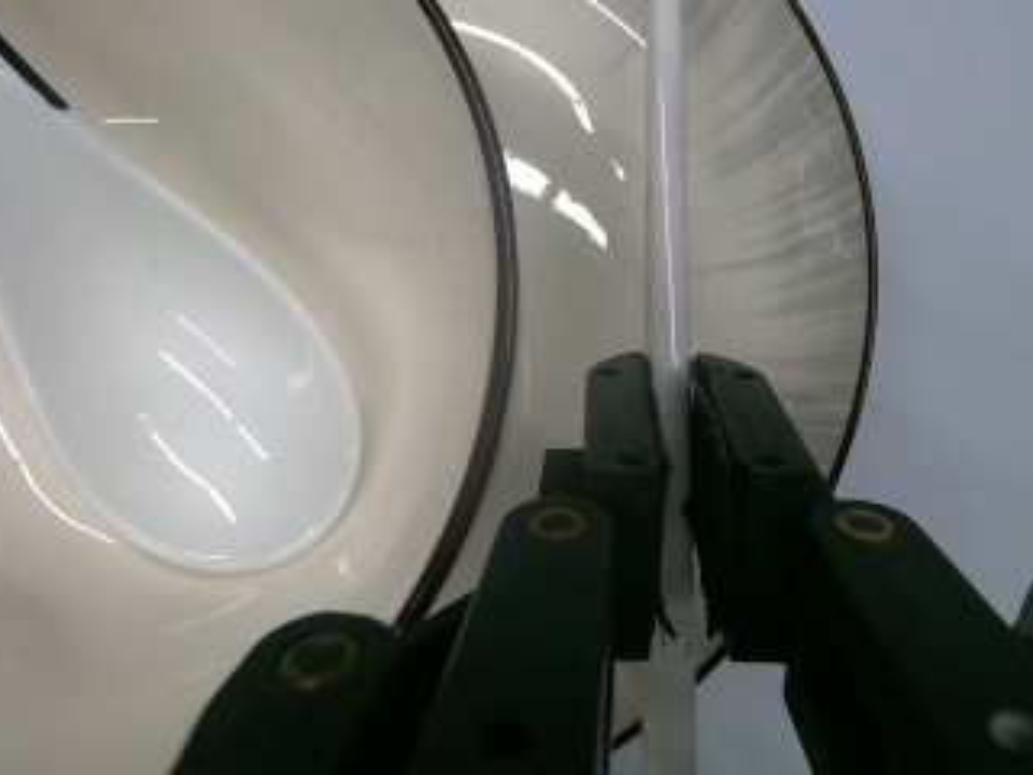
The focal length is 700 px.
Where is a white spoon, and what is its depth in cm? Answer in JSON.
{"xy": [169, 402], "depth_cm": 10.4}
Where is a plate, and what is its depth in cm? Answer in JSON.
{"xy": [798, 211], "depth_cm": 12.7}
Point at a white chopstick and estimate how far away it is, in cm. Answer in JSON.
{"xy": [669, 195], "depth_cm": 10.1}
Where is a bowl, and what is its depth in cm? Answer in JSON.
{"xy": [327, 146], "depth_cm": 11.3}
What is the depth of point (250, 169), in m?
0.115
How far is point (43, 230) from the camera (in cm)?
9.3
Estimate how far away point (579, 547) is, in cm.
6.6
